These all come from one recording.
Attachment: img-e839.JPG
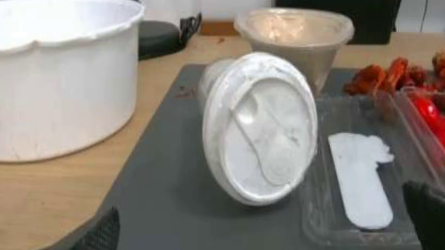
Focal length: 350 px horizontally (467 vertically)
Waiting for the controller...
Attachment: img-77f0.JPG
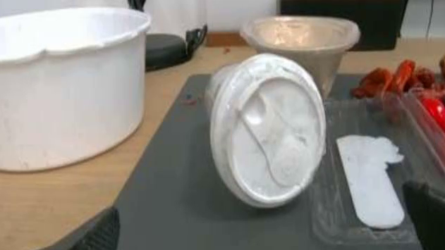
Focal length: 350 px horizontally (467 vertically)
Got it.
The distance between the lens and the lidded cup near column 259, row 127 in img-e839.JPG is 243 mm.
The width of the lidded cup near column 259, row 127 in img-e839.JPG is 84 mm.
